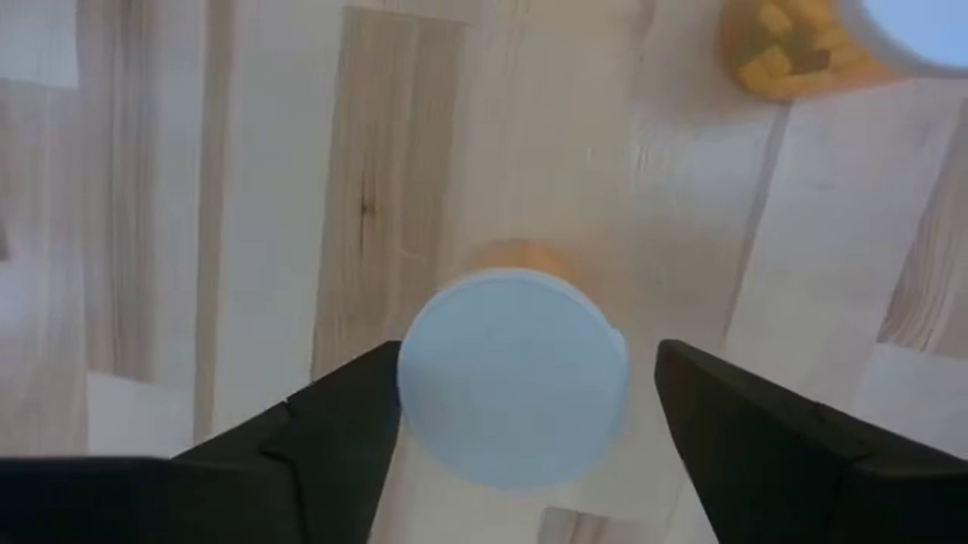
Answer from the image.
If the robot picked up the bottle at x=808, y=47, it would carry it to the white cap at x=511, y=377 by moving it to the left in the frame.
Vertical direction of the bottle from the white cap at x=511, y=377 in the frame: up
